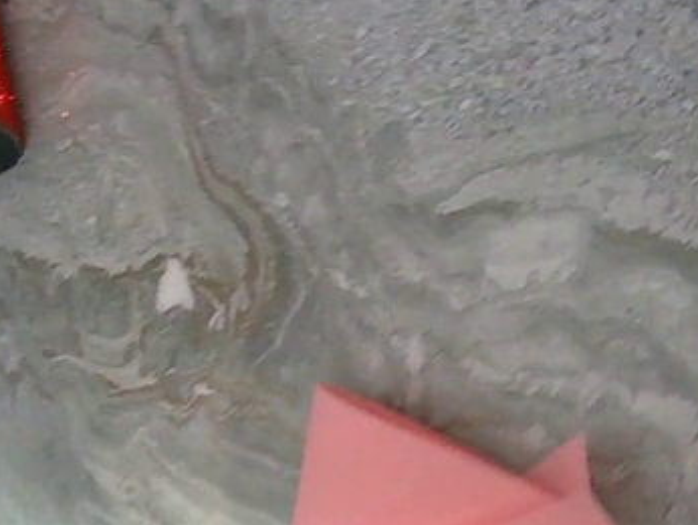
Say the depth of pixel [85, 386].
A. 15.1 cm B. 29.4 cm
B
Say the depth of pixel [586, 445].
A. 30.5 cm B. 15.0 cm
B
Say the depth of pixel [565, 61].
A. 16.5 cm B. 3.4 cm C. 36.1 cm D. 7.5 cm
A
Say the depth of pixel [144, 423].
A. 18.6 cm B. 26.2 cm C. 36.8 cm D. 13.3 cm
B
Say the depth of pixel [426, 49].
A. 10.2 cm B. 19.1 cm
B
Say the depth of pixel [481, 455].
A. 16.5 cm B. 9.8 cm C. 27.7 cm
A
